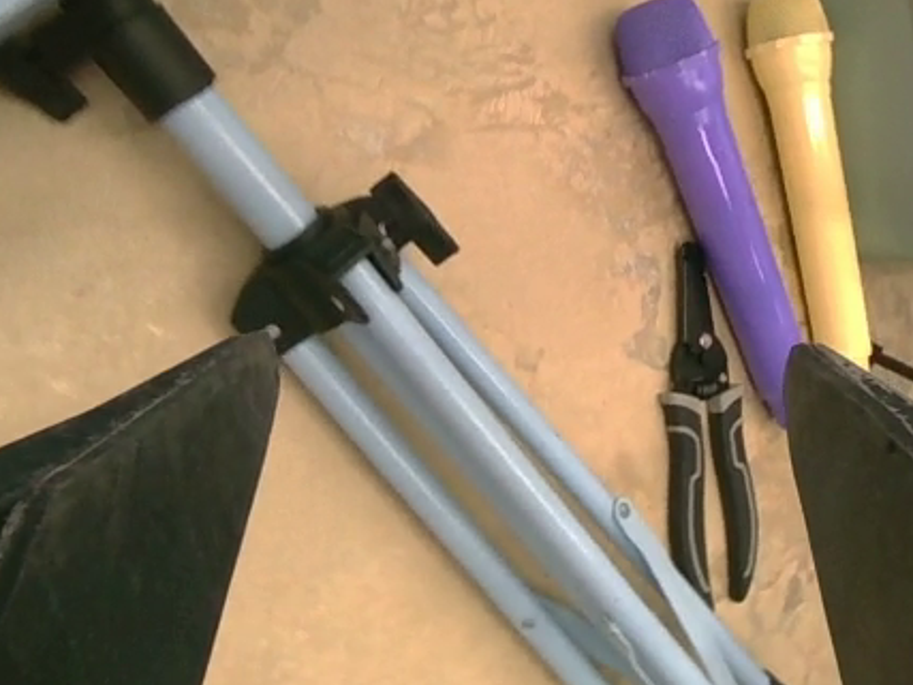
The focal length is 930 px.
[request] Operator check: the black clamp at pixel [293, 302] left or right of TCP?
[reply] left
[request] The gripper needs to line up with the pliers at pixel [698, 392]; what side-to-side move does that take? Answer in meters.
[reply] right: 0.068 meters
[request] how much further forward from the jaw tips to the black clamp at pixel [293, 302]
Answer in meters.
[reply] 0.088 meters
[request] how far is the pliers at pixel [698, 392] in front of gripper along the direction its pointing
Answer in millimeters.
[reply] 153 millimeters
